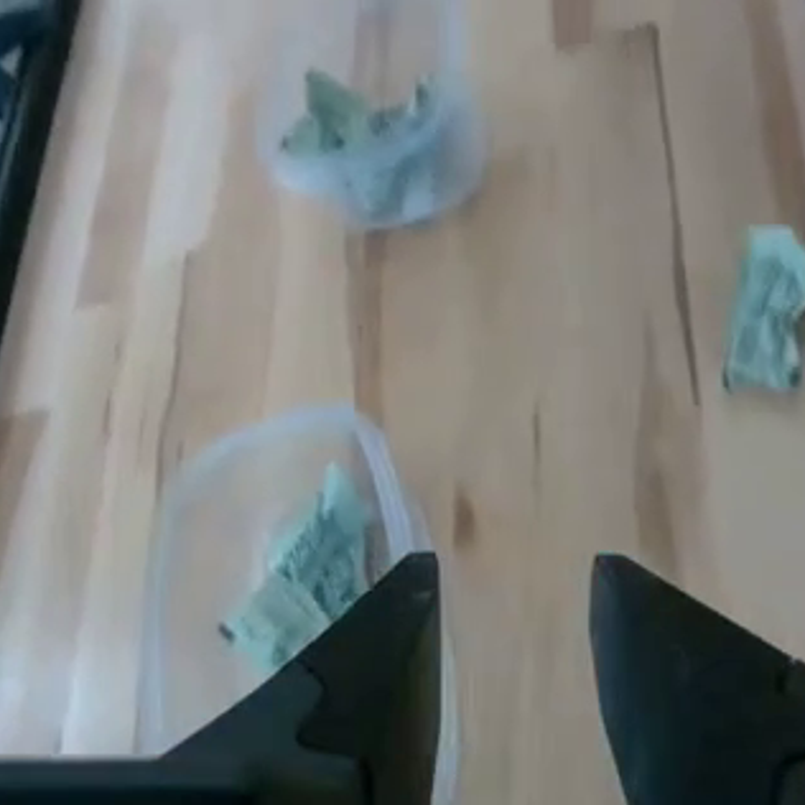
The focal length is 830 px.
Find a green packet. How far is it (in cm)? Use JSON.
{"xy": [314, 587], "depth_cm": 29.4}
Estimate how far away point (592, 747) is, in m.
0.246
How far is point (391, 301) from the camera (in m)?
0.338
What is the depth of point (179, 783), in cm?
3.5
